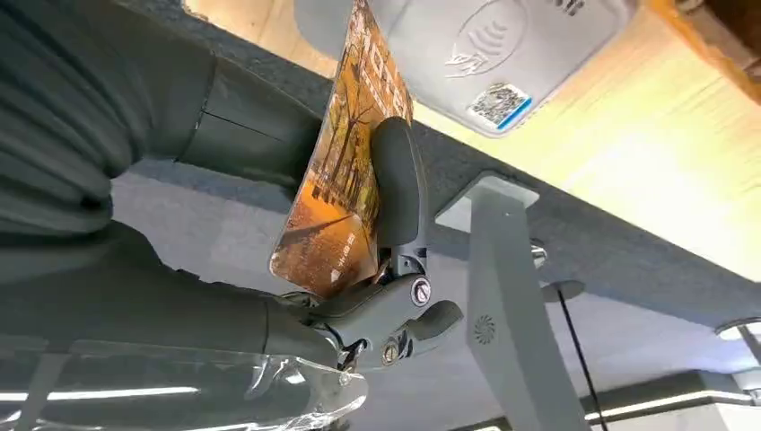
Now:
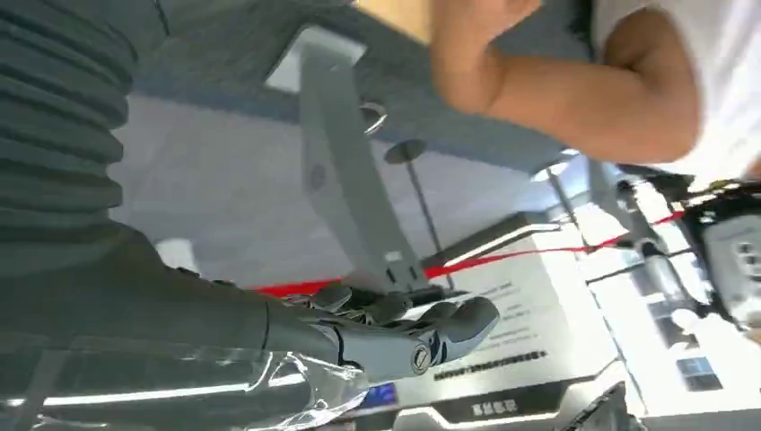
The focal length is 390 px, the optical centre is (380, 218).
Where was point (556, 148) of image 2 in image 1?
[754, 305]
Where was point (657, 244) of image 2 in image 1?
out of view
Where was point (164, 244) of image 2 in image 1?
hidden
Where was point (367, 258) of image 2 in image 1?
out of view
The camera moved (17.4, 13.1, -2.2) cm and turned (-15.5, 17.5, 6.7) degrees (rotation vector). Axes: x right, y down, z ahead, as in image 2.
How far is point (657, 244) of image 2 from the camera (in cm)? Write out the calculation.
Match in image 1: out of view, so can't triangulate
Depth ≈ 158.3 cm
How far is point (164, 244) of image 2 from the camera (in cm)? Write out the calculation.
Match in image 1: hidden, so can't triangulate
Depth ≈ 278.6 cm
